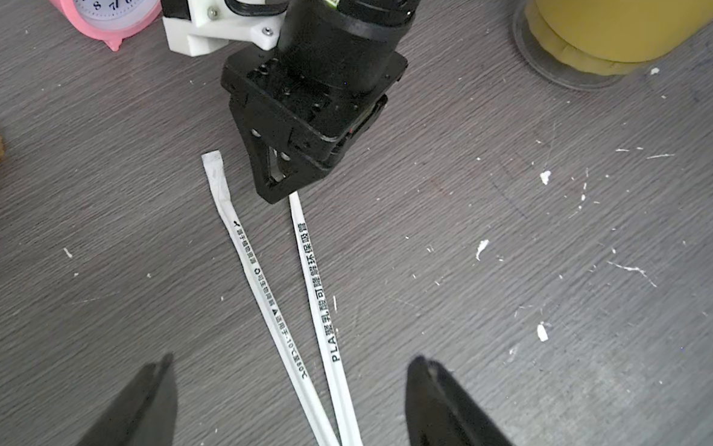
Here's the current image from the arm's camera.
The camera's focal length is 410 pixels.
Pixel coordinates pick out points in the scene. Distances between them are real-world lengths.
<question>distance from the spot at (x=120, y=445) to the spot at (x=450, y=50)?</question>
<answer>14.0 in.</answer>
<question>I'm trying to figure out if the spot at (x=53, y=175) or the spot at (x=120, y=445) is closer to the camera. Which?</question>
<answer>The spot at (x=120, y=445).</answer>
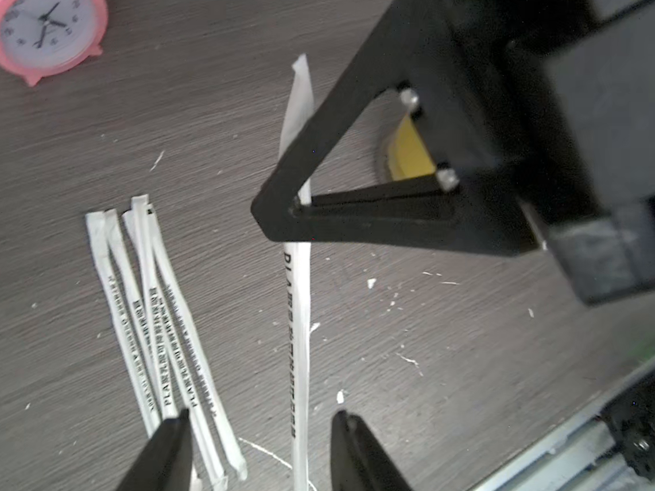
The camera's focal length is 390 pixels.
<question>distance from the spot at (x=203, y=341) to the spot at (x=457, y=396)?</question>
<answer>9.8 in.</answer>
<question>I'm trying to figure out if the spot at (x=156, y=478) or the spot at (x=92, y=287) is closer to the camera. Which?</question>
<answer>The spot at (x=156, y=478).</answer>
